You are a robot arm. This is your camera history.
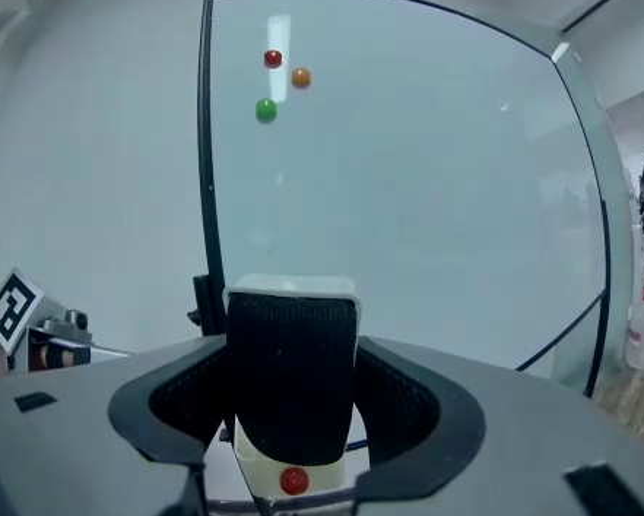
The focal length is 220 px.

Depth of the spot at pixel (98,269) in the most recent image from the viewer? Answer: around 9.6 in
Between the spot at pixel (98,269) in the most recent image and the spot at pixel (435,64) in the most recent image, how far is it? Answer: around 28.0 in
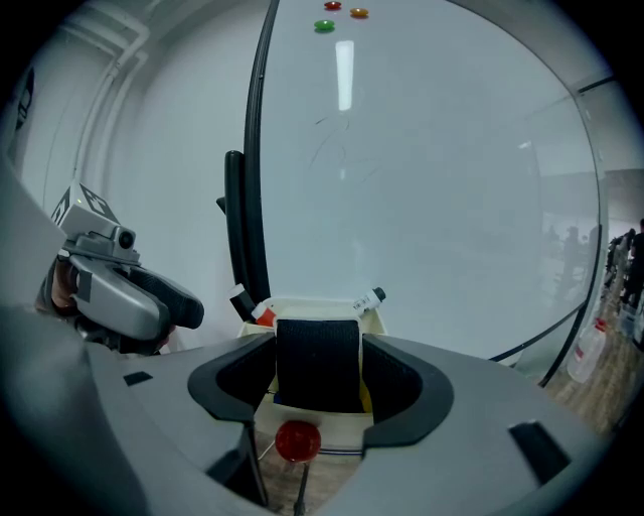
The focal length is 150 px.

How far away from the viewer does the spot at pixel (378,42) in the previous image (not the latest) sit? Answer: around 11.6 in
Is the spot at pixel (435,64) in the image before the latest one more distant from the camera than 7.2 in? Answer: yep
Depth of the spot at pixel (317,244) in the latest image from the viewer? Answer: around 6.0 in
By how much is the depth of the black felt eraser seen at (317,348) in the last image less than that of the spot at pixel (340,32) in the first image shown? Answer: 7.7 in
